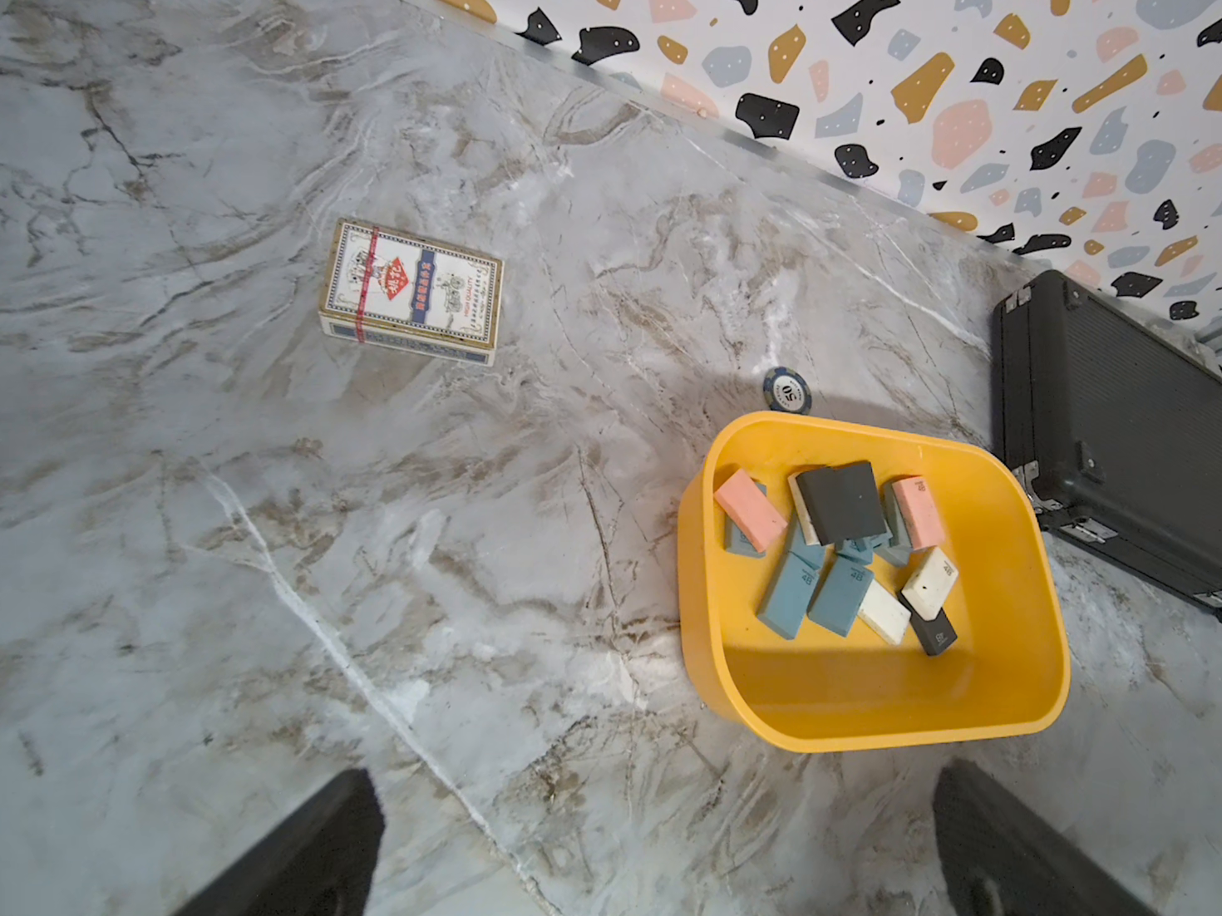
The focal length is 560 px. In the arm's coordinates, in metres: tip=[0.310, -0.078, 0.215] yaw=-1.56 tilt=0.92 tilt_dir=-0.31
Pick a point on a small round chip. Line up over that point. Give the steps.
Small round chip: at (785, 389)
Where the gripper would land: (496, 744)
Offset right in the picture ≈ 0.180 m
Offset up in the picture ≈ 0.217 m
Picture right, in the arm's axes = (cos(yaw), sin(yaw)) = (cos(-1.56), sin(-1.56)) = (0.011, -1.000)
Picture up, in the arm's axes = (-sin(yaw), cos(yaw)) = (1.000, 0.011)
Move = offset right × picture right + offset up × picture up = 0.180 × (0.011, -1.000) + 0.217 × (1.000, 0.011) = (0.219, -0.178) m
Target = tip + move = (0.310, -0.078) + (0.219, -0.178) = (0.529, -0.256) m
Distance to move = √(0.219² + (-0.178)²) = 0.282 m
Lined up already (within 0.02 m)? 0.282 ≥ 0.02, so no
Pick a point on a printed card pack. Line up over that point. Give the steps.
Printed card pack: at (412, 288)
Where the gripper would land: (496, 744)
Offset right in the picture ≈ -0.070 m
Offset up in the picture ≈ 0.215 m
Picture right, in the arm's axes = (cos(yaw), sin(yaw)) = (cos(-1.56), sin(-1.56)) = (0.011, -1.000)
Picture up, in the arm's axes = (-sin(yaw), cos(yaw)) = (1.000, 0.011)
Move = offset right × picture right + offset up × picture up = -0.070 × (0.011, -1.000) + 0.215 × (1.000, 0.011) = (0.214, 0.072) m
Target = tip + move = (0.310, -0.078) + (0.214, 0.072) = (0.524, -0.006) m
Distance to move = √(0.214² + 0.072²) = 0.226 m
Lined up already (within 0.02 m)? 0.226 ≥ 0.02, so no
